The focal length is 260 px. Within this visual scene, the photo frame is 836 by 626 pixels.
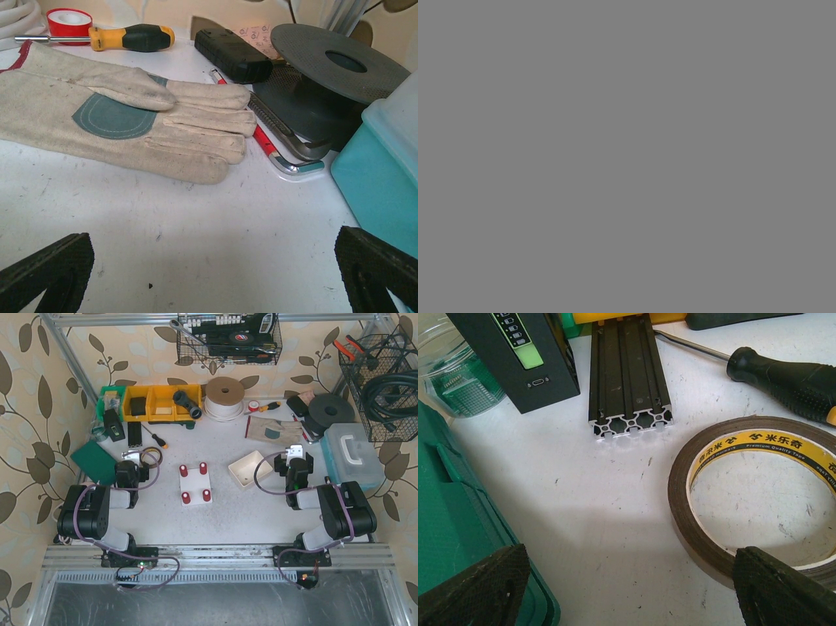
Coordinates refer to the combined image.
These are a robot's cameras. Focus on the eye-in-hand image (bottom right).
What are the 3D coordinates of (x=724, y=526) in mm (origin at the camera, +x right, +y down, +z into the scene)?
(51, 30, 140)

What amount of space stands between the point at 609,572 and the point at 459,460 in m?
0.130

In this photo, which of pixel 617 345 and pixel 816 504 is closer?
pixel 816 504

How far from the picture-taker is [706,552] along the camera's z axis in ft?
0.375

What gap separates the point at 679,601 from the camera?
12.4 centimetres

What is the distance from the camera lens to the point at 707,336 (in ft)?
0.787

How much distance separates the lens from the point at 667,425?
0.612ft

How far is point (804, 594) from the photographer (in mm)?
59

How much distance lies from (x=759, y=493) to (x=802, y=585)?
91mm

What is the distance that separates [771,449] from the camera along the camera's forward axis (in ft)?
0.507

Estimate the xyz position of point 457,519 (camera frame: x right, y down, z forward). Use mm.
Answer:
(-84, 23, 122)

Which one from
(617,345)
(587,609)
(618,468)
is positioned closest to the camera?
(587,609)

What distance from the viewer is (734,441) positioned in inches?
6.04

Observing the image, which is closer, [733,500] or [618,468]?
[733,500]

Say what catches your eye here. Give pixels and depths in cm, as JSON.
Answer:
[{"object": "green case", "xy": [457, 535], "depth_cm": 11.6}, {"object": "screwdriver", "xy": [790, 386], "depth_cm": 15.7}, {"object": "black extrusion", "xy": [625, 378], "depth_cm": 20.2}, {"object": "brown tape roll", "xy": [757, 502], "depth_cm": 14.3}]

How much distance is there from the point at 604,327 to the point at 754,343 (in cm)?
14.2

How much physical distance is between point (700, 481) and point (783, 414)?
0.076m

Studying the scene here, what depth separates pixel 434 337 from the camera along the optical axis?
251 millimetres
